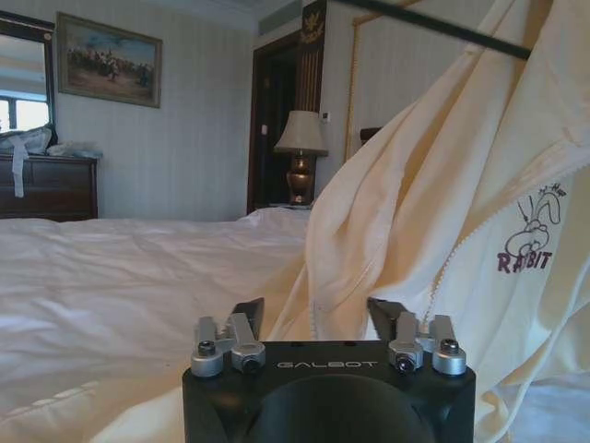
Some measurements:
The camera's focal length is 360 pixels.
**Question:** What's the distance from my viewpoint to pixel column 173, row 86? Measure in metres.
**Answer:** 3.51

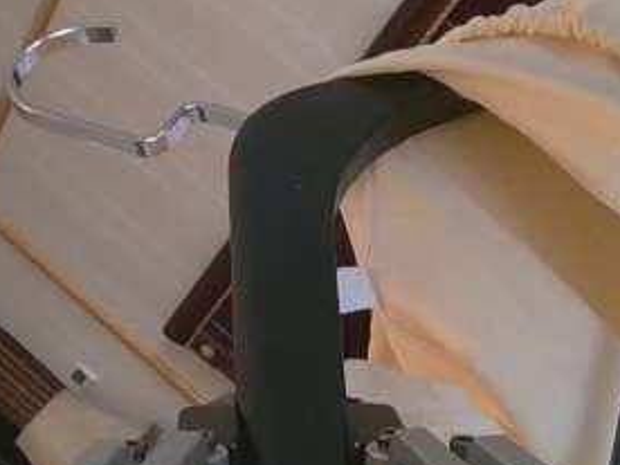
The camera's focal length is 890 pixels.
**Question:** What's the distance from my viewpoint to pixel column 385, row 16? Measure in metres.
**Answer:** 2.04

